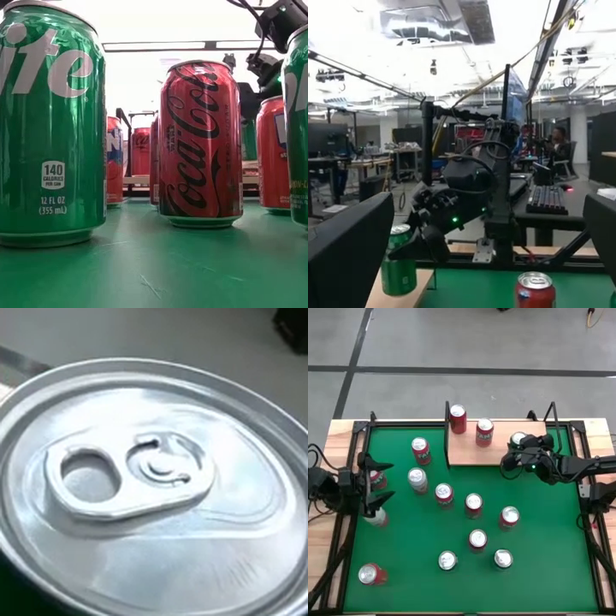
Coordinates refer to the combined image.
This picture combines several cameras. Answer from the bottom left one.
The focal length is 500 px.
<question>camera distance: the Sprite can near (150,551) less than point (17,342)?
A) Yes
B) No</question>
<answer>A</answer>
<question>Point (274,361) and point (234,486): which of them is farther from the lens?
A) point (234,486)
B) point (274,361)</question>
<answer>B</answer>
<question>what's the gap in depth from point (51,543) to point (218,347)
A) 2.07 m
B) 1.35 m</question>
<answer>A</answer>
<question>Camera distance of point (252,361)?
A) 3.02 m
B) 1.05 m
C) 1.49 m
D) 2.12 m</question>
<answer>D</answer>
<question>Report the depth value at point (174,551).
A) 0.03 m
B) 0.31 m
C) 0.07 m
D) 0.15 m</question>
<answer>C</answer>
<question>Using depth, how far is the Sprite can near (150,551) from point (252,361)?
A) 1.04 m
B) 2.13 m</question>
<answer>B</answer>
<question>how far point (234,486) from point (218,347)
A) 4.44 m
B) 2.13 m</question>
<answer>B</answer>
<question>Please estimate how far point (274,361) lies from point (51,543).
A) 4.68 m
B) 2.19 m</question>
<answer>B</answer>
